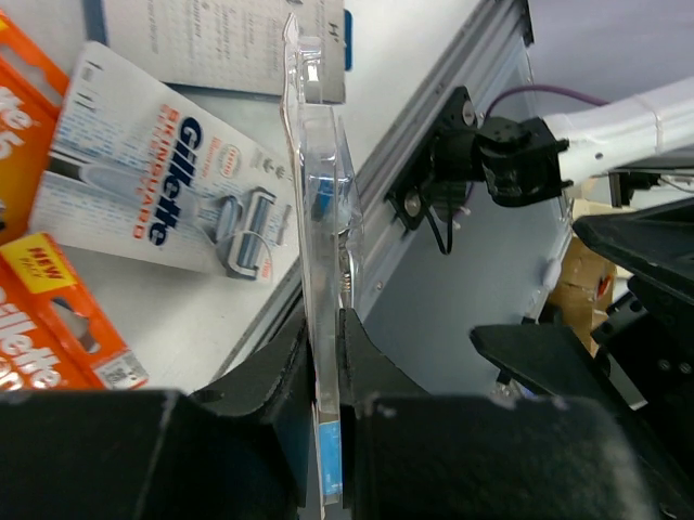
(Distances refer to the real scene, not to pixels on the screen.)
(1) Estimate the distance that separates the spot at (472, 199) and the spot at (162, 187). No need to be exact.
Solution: about 47 cm
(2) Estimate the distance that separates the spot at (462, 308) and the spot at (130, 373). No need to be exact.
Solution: about 52 cm
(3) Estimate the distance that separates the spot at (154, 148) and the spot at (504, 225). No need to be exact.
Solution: about 60 cm
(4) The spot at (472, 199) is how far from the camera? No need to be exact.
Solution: about 62 cm
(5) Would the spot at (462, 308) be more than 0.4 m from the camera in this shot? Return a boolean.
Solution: true
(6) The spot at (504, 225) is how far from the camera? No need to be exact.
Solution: about 72 cm
